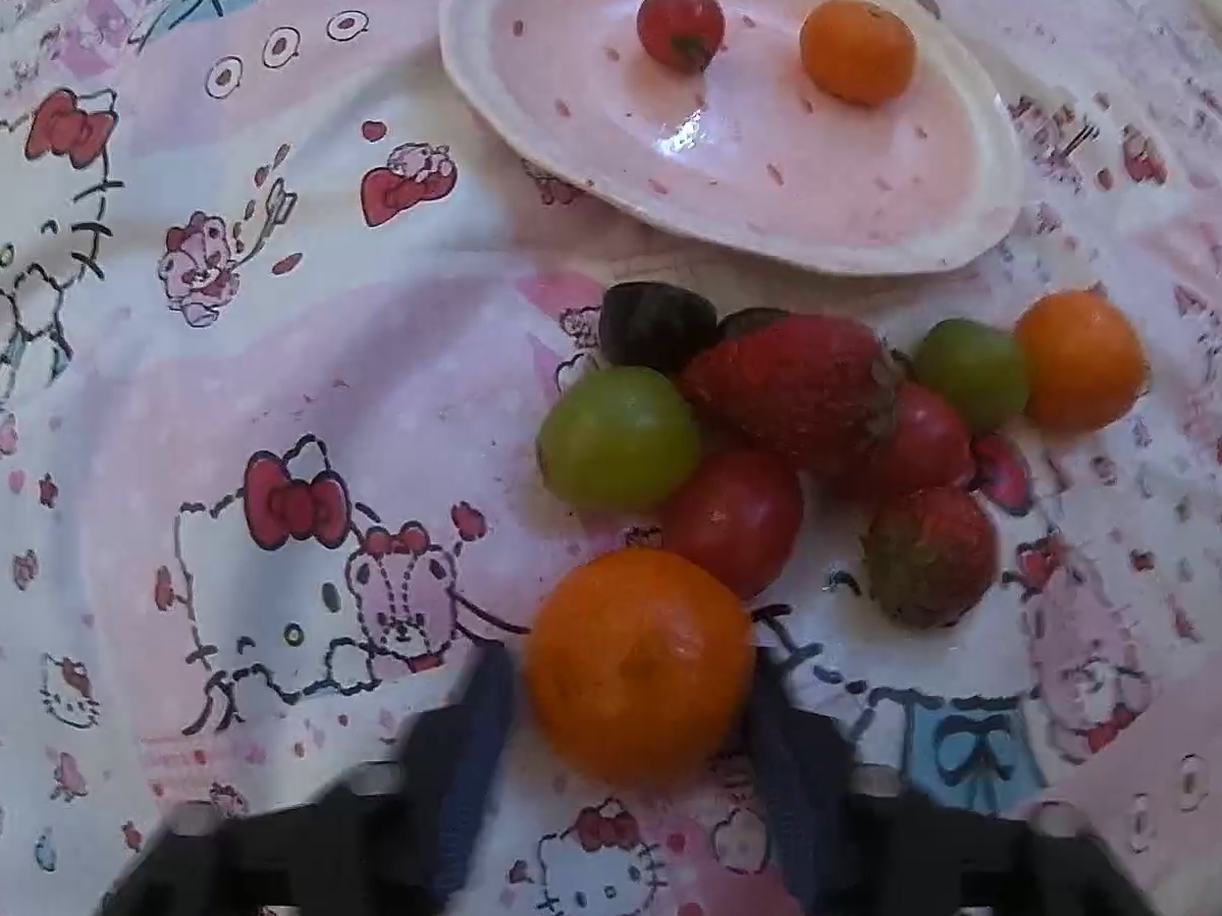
**Question:** Suppose one were moved onto the camera's line of sight to the other, both keeping their distances. Which of the orange fruit located at (638, 664) or the round red fruit located at (678, 20) would be blocked?
**Answer:** The round red fruit

**Question:** Does the orange fruit located at (638, 664) fail to be farther from the lens than the round red fruit located at (678, 20)?
**Answer:** Yes

